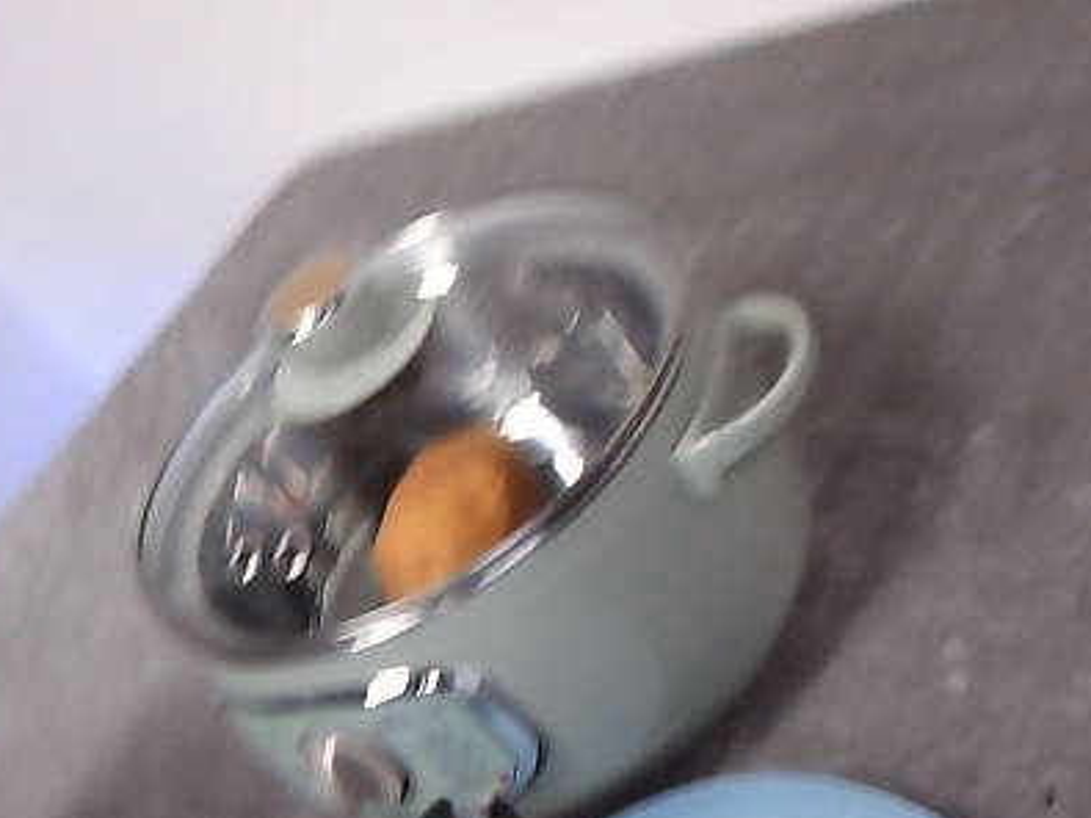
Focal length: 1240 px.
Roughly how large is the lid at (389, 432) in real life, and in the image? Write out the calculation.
Actual size ≈ 22.8 cm
Opposite edges: (182, 631), (625, 206)
Apparent size = √((625 - 182)² + (631 - 206)²) = 614 px
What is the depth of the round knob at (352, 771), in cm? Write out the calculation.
Actual size ≈ 3.2 cm
Opposite edges: (316, 771), (407, 771)
Apparent size = 407 - 316 = 91 px
Distance from the camera = focal length · actual size / apparent size = 1240 · 3.2 / 91 = 43.6 cm
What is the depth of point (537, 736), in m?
0.412
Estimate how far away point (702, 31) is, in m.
0.825
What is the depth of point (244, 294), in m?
0.970
